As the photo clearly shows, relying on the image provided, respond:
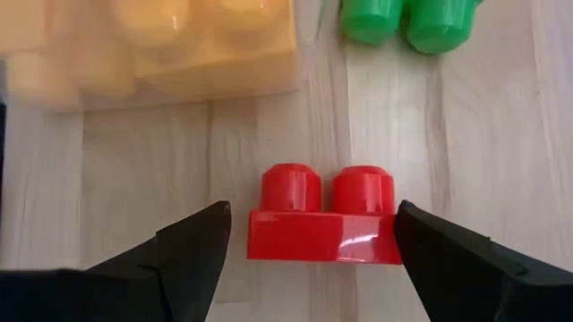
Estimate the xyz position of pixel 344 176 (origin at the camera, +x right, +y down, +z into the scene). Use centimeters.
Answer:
(2.5, 0.6, 12.6)

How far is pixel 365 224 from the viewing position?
0.365 ft

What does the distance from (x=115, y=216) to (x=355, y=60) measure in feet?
0.486

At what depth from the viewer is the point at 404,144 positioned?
144 mm

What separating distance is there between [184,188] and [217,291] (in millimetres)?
54

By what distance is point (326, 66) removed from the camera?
0.490 ft

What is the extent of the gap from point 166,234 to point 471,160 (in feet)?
0.462

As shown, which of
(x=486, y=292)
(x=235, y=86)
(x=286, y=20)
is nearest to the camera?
(x=486, y=292)

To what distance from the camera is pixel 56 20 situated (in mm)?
119

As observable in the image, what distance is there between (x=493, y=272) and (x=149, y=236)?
14.5 cm

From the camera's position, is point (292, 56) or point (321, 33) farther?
point (321, 33)

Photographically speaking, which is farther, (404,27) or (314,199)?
(404,27)

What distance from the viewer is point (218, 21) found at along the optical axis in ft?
0.324

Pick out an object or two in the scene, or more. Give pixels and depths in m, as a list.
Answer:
- red block (324,216): 0.113 m

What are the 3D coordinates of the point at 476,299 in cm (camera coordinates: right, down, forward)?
(4.4, 3.2, 6.7)

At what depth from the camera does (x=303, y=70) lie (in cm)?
15.0

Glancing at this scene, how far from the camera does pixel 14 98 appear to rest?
0.129 meters

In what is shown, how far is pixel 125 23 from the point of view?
0.327ft
